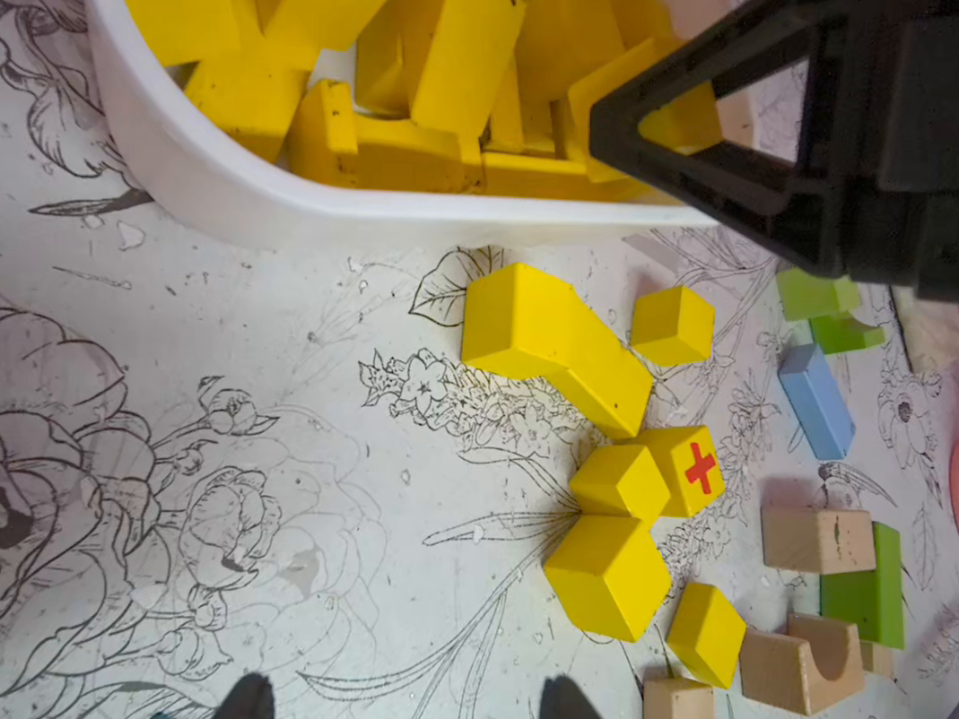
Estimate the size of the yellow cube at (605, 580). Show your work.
Actual size ≈ 4.6 cm
Edge pixels: (576, 626), (642, 523)
Apparent size = sqrt((642 - 576)^2 + (626 - 523)^2) = 122 px
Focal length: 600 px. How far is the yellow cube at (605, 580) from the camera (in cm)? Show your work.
Distance from the camera = focal length * actual size / apparent size = 600 * 4.6 / 122 = 22.6 cm
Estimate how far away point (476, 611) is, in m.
0.217
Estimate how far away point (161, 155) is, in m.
0.137
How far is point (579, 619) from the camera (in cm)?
23.6
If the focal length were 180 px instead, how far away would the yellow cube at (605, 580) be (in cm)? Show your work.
Distance from the camera = focal length * actual size / apparent size = 180 * 4.6 / 122 = 6.8 cm
